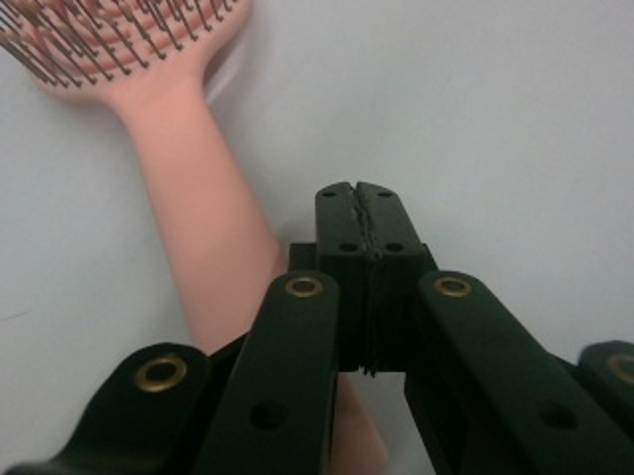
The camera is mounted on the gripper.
Which lies at the greater depth: point (x=220, y=222) or point (x=603, y=192)?
It's point (x=603, y=192).

What's the range from the camera to point (x=207, y=169) in mm? Roughly is fine.
It's about 104 millimeters away.

Find the depth of point (x=407, y=270). I need it in mm. Roughly is fine.
That's 80 millimeters.

